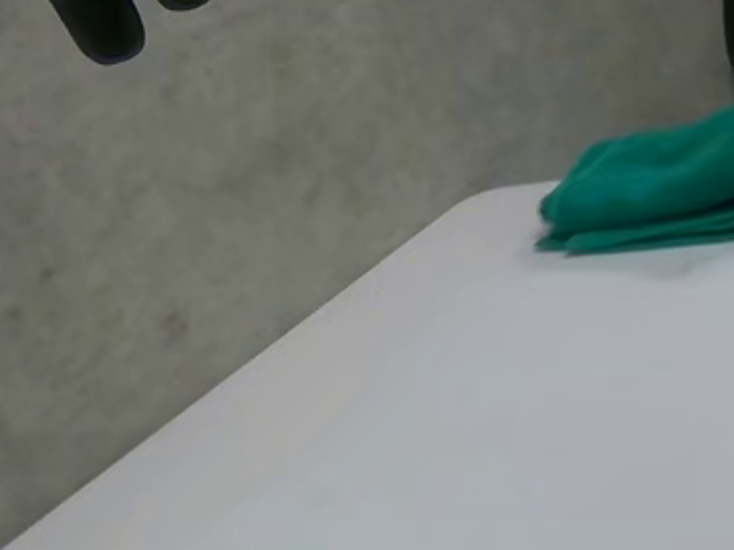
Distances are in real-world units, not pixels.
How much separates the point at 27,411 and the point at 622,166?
53.8cm

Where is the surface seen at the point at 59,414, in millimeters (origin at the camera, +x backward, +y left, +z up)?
(-663, 248, -112)

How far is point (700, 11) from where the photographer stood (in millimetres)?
1493

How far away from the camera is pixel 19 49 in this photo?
643 millimetres

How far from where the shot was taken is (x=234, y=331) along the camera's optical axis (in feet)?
2.541

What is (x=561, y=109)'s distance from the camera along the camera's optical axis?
1154mm

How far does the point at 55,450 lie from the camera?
661mm

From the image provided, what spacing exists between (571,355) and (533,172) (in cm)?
61.4

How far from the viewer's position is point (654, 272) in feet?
1.943

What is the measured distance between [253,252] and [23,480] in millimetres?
282

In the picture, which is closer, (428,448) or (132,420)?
(428,448)

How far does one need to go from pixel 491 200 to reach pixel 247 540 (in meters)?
0.558

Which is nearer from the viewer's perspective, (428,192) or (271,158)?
(271,158)

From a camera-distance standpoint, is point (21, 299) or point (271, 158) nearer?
point (21, 299)

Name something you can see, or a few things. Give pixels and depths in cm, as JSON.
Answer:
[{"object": "green cloth", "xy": [660, 194], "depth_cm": 61.5}]

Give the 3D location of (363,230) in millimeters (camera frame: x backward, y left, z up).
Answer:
(-889, 2, 51)

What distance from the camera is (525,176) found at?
109.2 cm

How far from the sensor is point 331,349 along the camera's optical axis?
0.720 metres
